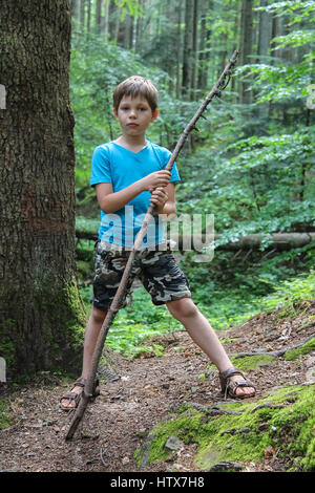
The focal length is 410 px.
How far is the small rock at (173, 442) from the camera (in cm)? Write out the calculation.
Edges: (164, 445), (182, 445)
Real span ≈ 10.0 cm
Span in pixels = 182 - 164 = 18 px
Depth = focal length × real span / span in pixels = 410 × 10.0 / 18 = 227.8 cm
